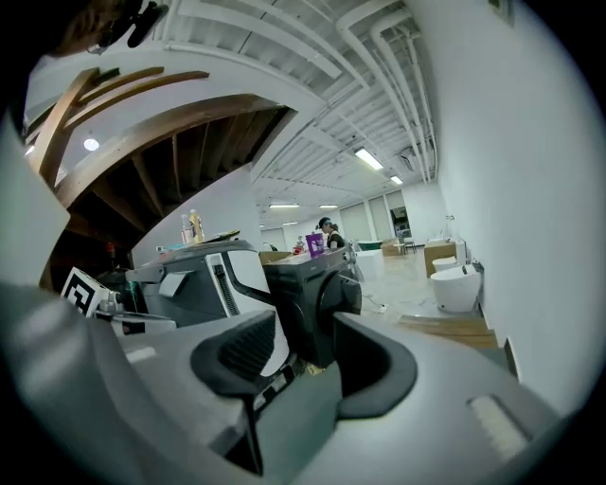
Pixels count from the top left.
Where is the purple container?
The purple container is on top of the dark machine near the middle of the photo.
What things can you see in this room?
I can see a purple container, some bottles, dark and grey machines, a white toilet, cardboard boxes, wooden beams, ceiling pipes and a person in the background.
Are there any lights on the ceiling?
Yes, there are several lights on the ceiling.
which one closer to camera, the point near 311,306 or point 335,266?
the point near 311,306
